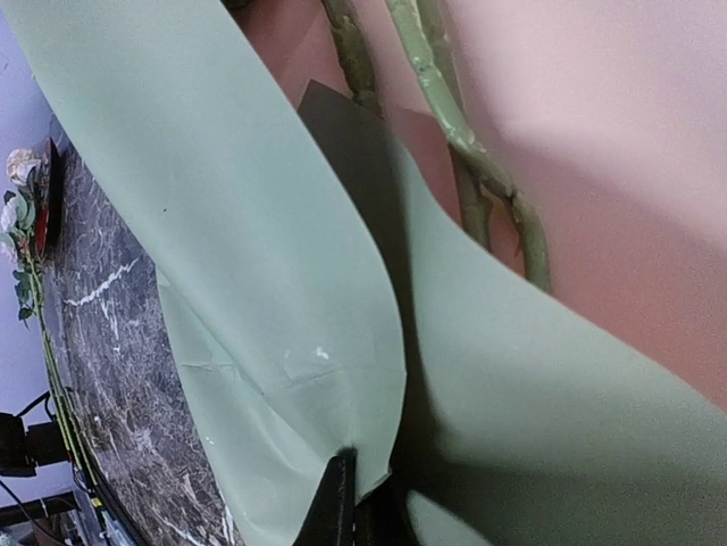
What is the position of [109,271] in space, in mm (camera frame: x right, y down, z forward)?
(-165, -2, 228)

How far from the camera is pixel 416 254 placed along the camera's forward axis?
7.7cm

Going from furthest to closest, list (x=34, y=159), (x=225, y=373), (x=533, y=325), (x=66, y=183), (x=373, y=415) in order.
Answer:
1. (x=34, y=159)
2. (x=66, y=183)
3. (x=225, y=373)
4. (x=373, y=415)
5. (x=533, y=325)

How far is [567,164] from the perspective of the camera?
63mm

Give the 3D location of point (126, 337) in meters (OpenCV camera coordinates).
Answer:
(-0.141, 0.039, 0.211)

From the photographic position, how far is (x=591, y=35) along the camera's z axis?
0.056m

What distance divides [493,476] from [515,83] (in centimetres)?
8.0

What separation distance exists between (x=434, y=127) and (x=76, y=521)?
46.22 inches

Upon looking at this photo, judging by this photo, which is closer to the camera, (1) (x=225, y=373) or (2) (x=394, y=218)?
(2) (x=394, y=218)

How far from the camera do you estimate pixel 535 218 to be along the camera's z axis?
6.7 centimetres

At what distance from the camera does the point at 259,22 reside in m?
0.117

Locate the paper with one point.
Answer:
(227, 226)

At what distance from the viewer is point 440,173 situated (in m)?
0.077

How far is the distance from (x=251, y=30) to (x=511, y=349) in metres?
0.133

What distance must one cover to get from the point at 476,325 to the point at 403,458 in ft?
0.122

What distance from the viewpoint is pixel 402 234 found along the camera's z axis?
0.260 feet

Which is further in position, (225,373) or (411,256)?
(225,373)

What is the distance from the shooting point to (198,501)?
6.60 inches
